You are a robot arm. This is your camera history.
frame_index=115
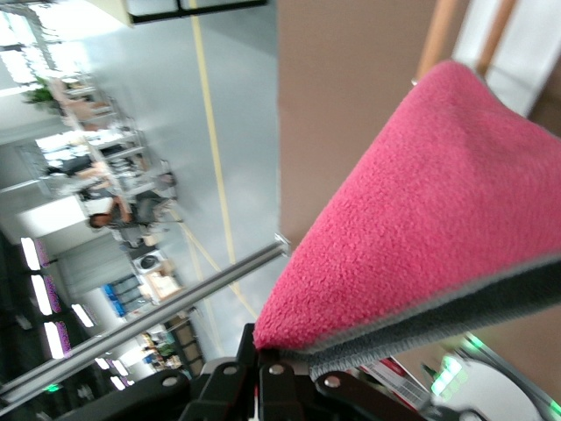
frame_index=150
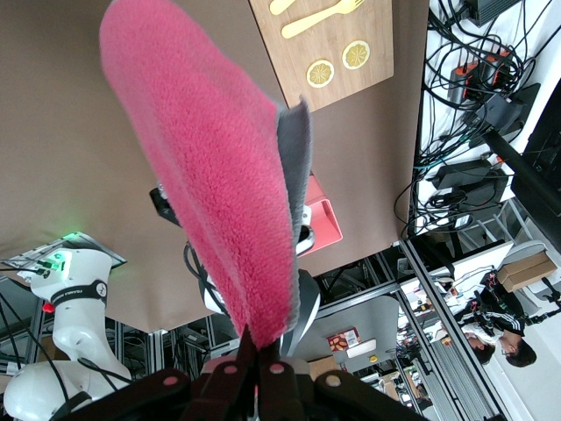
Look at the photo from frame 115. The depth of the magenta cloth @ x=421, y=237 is one hundred forty-eight millimetres.
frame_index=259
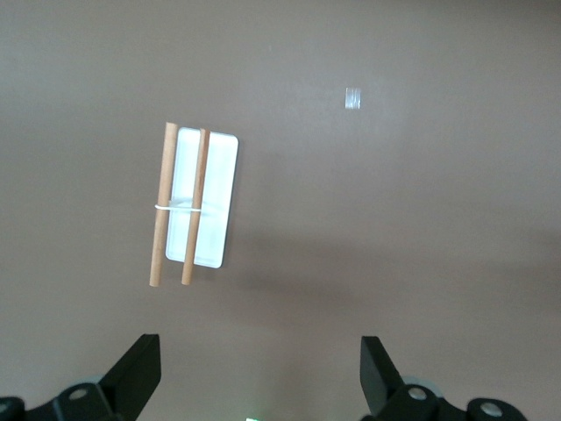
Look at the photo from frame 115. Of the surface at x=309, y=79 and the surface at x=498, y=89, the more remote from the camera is the surface at x=309, y=79.
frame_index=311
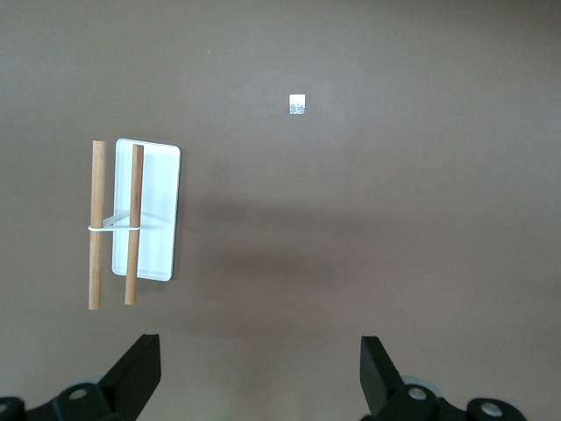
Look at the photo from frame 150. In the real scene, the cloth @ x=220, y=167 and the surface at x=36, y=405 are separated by eight hundred seventy-nine millimetres, point to point.
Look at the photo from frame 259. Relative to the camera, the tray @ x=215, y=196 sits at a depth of six hundred nine millimetres.
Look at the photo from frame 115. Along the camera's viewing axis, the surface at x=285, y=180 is nine hundred eleven millimetres out.
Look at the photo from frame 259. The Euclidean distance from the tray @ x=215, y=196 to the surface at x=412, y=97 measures three hundred seventy-seven millimetres.
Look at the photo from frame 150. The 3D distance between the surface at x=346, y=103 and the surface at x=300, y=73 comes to one hundred fifty-seven millimetres.
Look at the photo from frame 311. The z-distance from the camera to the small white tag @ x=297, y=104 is five hundred fifty-one millimetres.
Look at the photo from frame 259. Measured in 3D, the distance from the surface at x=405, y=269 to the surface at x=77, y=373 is six hundred eighty-seven millimetres.
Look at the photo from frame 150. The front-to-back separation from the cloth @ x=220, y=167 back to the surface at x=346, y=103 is six hundred forty-six millimetres.
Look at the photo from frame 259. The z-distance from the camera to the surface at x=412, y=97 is five hundred sixty-two millimetres.
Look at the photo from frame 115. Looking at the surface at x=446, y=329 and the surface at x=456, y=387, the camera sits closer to the surface at x=446, y=329.
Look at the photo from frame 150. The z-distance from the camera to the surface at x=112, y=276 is one thousand ninety-four millimetres.
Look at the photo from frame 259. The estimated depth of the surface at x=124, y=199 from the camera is six hundred twenty-six millimetres.
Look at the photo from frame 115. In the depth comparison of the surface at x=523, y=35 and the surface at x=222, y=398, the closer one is the surface at x=222, y=398.
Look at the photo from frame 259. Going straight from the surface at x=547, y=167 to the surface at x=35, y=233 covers nine hundred thirty-three millimetres.
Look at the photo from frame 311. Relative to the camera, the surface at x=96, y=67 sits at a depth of five hundred forty-three millimetres.
